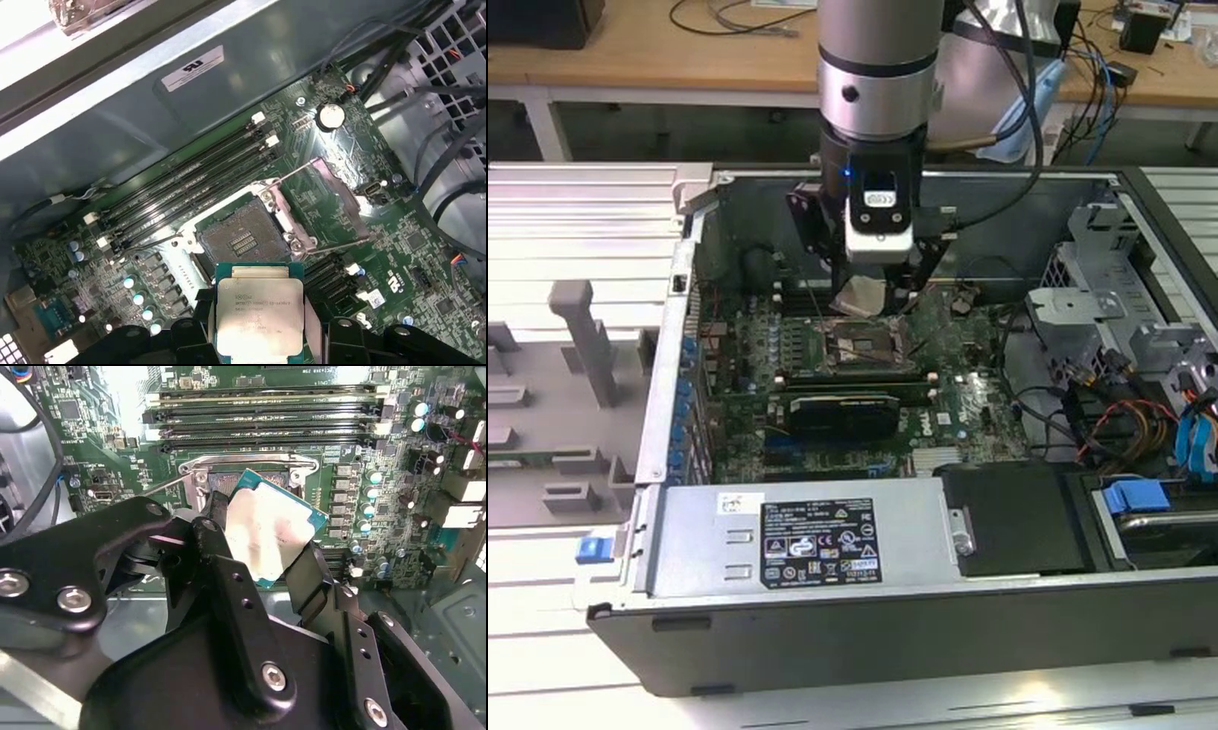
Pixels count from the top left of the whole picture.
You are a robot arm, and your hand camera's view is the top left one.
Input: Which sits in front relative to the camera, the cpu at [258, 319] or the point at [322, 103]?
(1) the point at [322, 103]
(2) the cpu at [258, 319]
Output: (2) the cpu at [258, 319]
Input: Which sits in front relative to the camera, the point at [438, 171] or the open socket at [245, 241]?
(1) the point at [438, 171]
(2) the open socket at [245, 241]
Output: (1) the point at [438, 171]
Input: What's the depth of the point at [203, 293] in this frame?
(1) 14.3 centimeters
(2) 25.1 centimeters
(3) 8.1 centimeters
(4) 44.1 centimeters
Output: (1) 14.3 centimeters
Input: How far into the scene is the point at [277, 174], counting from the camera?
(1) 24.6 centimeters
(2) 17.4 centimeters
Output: (1) 24.6 centimeters
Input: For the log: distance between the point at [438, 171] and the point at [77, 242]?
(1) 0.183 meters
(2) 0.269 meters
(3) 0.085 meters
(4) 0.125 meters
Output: (2) 0.269 meters
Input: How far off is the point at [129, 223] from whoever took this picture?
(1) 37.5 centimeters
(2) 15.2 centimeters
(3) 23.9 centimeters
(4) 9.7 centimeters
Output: (3) 23.9 centimeters
